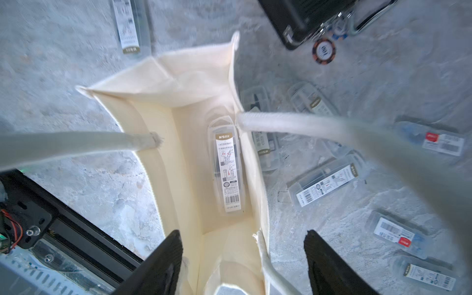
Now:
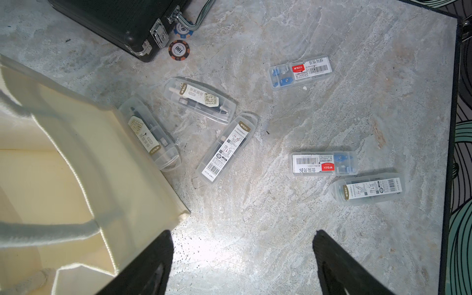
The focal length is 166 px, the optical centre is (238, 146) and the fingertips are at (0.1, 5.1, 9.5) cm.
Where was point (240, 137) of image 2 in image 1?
[344, 179]
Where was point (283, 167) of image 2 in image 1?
[362, 219]
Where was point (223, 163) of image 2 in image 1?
[318, 195]
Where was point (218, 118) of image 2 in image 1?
[329, 146]
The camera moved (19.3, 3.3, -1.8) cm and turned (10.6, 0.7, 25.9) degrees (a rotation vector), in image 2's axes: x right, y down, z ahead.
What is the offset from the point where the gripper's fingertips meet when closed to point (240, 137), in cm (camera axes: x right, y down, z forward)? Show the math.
Same point in image 1: (344, 179)
Lens distortion: small
Without the rotation = (344, 179) rotated by (-10.6, -0.7, -25.9) degrees = (355, 159)
Disparity in x = 355 - 240 = 115 px
Pixels from centre = 355 - 238 = 117 px
Depth = (focal length × move right - pixels from centre × move ahead) / disparity = (166 × 19.3 - 117 × (-1.8)) / 115 = (3203.8 - (-210.6)) / 115 = 3414.4 / 115 = 29.7 cm
Right of the camera ≈ 0.3 cm
Down from the camera ≈ -1.4 cm
Offset = (right, down, depth) - fingertips = (0.3, -1.4, 29.7) - (0.1, 5.1, 9.5) = (0.2, -6.5, 20.2) cm
Is that point where the fingertips would close? no
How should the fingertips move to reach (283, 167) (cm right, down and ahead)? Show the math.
Same point in image 1: (362, 219)
Lens distortion: small
Without the rotation = (362, 219) rotated by (-10.6, -0.7, -25.9) degrees = (395, 189)
Disparity in x = 395 - 283 = 112 px
Pixels from centre = 395 - 238 = 157 px
Depth = (focal length × move right - pixels from centre × move ahead) / disparity = (166 × 19.3 - 157 × (-1.8)) / 112 = (3203.8 - (-282.6)) / 112 = 3486.4 / 112 = 31.1 cm
Right of the camera ≈ 8.4 cm
Down from the camera ≈ 3.6 cm
Offset = (right, down, depth) - fingertips = (8.4, 3.6, 31.1) - (0.1, 5.1, 9.5) = (8.3, -1.5, 21.6) cm
Is that point where the fingertips would close? no
